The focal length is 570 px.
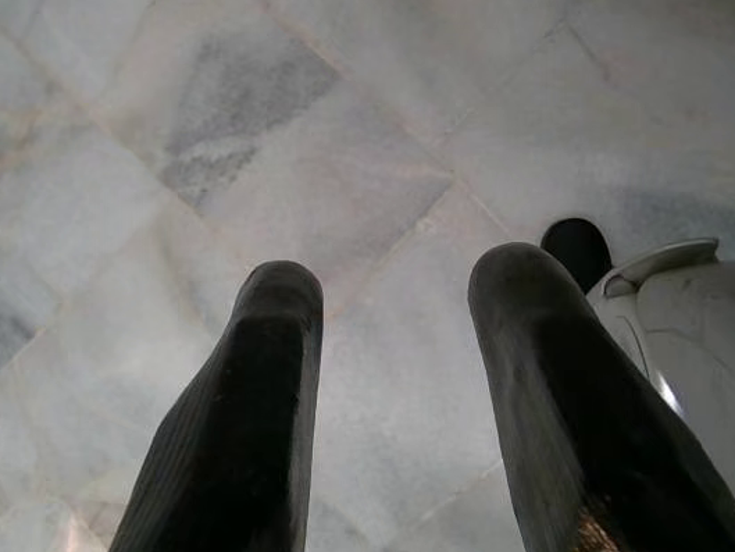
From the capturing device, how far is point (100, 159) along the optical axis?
2.317 feet

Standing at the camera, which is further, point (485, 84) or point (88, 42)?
point (88, 42)

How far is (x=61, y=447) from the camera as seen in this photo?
30.38 inches

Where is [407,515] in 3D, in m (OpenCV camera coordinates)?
(0.046, 0.276, 0.664)

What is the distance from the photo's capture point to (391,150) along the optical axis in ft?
2.05

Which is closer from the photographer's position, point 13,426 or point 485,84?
point 485,84

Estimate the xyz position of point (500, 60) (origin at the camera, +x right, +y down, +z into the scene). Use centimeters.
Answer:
(14.0, -22.7, 59.0)

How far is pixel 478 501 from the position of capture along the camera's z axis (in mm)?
642

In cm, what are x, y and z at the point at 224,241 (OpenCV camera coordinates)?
(-17.2, -4.2, 68.0)

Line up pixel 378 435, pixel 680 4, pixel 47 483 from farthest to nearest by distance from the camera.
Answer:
1. pixel 47 483
2. pixel 378 435
3. pixel 680 4

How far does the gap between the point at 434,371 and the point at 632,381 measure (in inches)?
22.87

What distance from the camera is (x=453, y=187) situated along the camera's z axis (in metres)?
0.61

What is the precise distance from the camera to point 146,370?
725mm

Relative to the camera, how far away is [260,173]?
2.165 ft

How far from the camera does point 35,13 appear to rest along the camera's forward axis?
0.71 metres

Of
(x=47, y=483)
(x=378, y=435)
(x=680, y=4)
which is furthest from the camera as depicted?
(x=47, y=483)

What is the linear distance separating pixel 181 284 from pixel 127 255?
8.4 cm

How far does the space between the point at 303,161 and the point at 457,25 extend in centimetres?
22.3

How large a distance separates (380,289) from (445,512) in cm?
26.4

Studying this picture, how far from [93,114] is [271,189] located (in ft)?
0.85

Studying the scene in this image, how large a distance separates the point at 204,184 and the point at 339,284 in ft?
0.67

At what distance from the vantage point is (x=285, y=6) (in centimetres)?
63.1

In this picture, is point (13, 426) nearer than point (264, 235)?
No
